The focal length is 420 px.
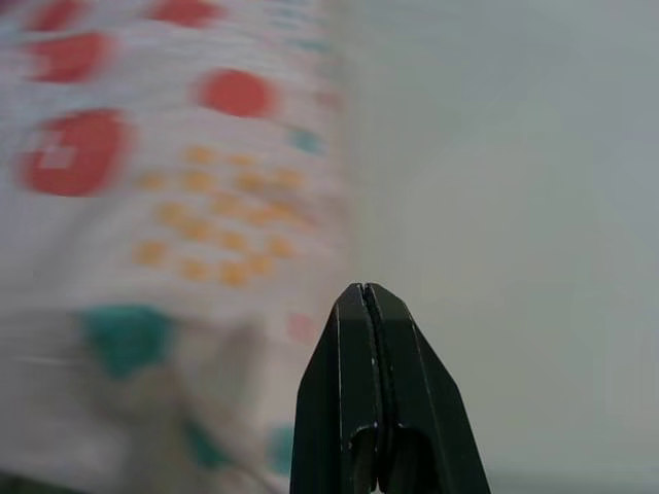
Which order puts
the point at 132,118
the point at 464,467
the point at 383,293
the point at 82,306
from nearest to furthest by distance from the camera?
the point at 464,467, the point at 383,293, the point at 82,306, the point at 132,118

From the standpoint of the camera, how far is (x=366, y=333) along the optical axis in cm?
8.3

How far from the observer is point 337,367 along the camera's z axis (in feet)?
0.253

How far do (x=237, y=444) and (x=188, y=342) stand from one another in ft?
0.227

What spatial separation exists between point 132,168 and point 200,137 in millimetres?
47

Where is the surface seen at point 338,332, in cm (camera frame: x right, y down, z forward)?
(0.2, 1.7, 8.3)

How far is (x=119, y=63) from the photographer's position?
1.021 feet

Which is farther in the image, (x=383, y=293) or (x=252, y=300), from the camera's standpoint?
(x=252, y=300)

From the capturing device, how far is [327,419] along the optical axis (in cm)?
7.0

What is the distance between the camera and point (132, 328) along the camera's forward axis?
241 mm

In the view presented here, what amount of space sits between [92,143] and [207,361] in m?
0.161

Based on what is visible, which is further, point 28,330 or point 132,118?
point 132,118

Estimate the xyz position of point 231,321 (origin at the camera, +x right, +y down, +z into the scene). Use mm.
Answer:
(-59, 45, 255)

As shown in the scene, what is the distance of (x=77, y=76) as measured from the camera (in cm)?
30.6

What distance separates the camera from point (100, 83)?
301mm

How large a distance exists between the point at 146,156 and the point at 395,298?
232 millimetres

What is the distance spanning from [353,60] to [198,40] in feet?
0.665

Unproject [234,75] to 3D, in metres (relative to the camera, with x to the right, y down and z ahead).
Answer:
(-0.072, -0.129, 0.319)

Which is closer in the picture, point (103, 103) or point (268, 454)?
point (268, 454)

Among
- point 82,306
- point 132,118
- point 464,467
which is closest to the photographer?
point 464,467

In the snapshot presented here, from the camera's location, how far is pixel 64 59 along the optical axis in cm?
31.2

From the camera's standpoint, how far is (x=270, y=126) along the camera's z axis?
0.311 meters

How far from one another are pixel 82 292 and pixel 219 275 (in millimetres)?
75
